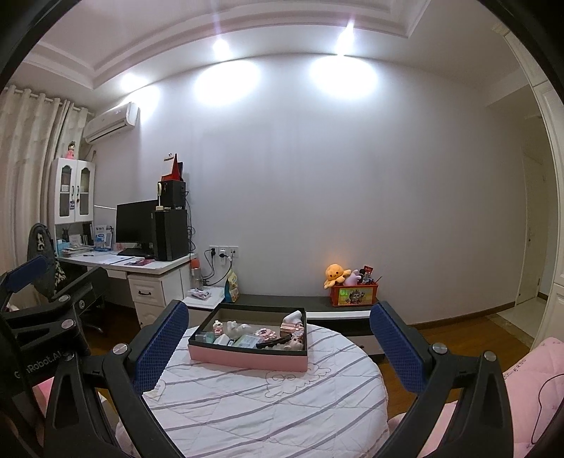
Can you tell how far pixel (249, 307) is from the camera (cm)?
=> 65.0 centimetres.
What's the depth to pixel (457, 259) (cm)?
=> 146.9 centimetres.
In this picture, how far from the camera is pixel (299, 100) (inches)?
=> 58.3 inches.
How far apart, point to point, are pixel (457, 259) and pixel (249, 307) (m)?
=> 1.900 metres.
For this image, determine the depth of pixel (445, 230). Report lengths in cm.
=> 146.1 centimetres.
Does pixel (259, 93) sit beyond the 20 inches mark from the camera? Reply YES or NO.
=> YES.
